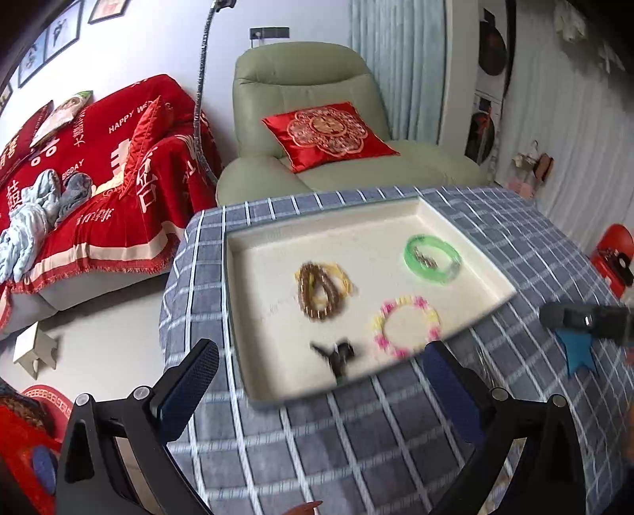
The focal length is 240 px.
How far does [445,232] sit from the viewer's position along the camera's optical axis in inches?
12.34

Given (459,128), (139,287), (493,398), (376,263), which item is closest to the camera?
(493,398)

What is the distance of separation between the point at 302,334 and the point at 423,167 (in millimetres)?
800

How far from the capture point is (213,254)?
0.985 ft

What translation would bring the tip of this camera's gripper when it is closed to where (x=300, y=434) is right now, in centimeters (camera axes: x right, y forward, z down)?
(-1.4, 2.4, 8.9)

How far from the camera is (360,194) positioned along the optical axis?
41.5cm

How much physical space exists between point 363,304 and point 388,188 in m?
0.286

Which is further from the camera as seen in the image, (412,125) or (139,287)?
(412,125)

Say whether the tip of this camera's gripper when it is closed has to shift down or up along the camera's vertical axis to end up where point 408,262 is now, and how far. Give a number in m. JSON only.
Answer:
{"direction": "up", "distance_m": 0.045}

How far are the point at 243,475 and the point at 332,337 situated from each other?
0.471 feet

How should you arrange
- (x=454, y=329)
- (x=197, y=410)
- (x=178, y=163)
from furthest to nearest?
(x=178, y=163) > (x=454, y=329) > (x=197, y=410)

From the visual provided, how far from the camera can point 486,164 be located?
173.4 cm

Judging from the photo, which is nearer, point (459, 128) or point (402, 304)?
point (402, 304)

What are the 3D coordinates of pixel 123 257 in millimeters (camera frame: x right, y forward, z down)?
(-710, 673, -48)

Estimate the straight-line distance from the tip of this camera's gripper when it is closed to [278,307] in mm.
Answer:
115

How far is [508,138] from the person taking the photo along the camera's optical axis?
156.1 cm

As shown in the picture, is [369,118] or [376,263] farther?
[369,118]

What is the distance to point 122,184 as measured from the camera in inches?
31.11

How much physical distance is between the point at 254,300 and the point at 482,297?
0.261 m

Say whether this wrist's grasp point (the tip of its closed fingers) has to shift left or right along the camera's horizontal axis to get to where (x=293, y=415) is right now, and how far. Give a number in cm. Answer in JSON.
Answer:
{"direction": "left", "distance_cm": 2.0}

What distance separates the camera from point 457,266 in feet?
0.881

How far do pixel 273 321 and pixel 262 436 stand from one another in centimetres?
10.8

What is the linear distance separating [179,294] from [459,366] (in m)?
0.274

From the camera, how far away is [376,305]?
9.40 inches

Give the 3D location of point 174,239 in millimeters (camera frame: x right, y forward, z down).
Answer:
(-500, 728, -108)

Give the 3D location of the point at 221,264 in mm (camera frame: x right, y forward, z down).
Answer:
(-123, 289, -9)

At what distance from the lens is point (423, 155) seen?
85.2 cm
